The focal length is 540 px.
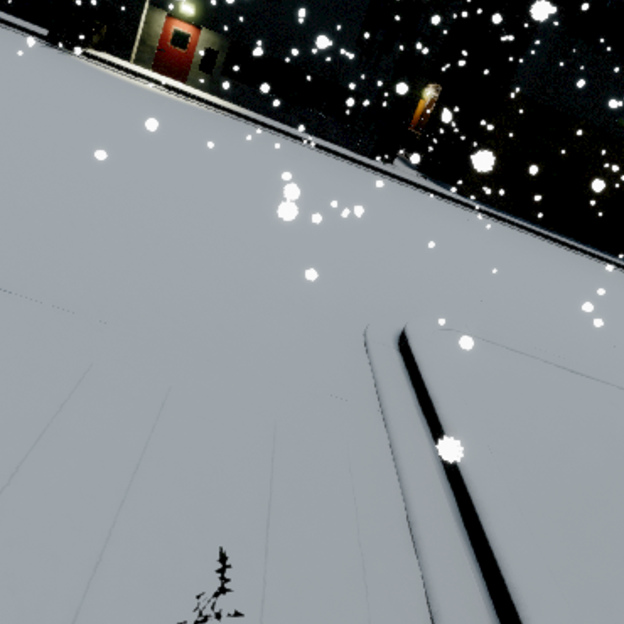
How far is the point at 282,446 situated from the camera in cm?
396

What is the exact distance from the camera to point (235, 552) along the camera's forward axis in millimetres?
3035

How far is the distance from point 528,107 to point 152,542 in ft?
81.7

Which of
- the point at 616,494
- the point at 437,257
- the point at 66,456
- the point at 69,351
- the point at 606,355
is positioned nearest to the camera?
the point at 66,456

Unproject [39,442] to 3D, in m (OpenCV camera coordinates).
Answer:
(-1.55, 0.73, 3.18)

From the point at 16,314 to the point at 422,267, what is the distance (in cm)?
761

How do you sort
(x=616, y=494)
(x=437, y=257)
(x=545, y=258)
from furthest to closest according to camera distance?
(x=545, y=258) > (x=437, y=257) > (x=616, y=494)

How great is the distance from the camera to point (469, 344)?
5.34 metres

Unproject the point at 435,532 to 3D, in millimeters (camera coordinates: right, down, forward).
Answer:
(811, 1416, 3644)

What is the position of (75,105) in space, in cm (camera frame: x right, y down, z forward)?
(-521, -458, 1162)

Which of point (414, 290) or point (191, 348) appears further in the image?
point (414, 290)

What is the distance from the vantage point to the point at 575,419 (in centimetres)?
574

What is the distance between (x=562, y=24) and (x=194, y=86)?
15.5 meters

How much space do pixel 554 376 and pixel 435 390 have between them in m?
2.48

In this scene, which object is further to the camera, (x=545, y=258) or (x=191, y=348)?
(x=545, y=258)

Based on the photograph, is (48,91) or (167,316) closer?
(167,316)

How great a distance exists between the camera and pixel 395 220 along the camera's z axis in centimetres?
1376

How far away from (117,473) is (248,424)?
107cm

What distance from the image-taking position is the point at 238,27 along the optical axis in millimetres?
21186

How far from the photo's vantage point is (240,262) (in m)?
6.88

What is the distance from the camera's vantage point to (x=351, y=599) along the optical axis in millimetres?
3050

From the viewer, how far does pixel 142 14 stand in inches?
816

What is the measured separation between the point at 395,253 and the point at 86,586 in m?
8.66
